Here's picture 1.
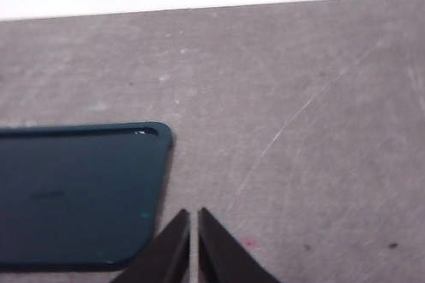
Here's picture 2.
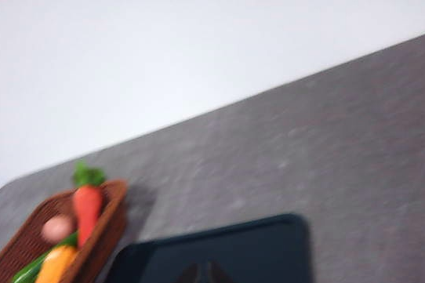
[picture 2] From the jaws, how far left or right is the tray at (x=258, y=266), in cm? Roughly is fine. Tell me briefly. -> 6 cm to the right, roughly.
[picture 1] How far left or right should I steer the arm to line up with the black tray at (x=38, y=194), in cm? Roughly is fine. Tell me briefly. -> About 13 cm to the left.
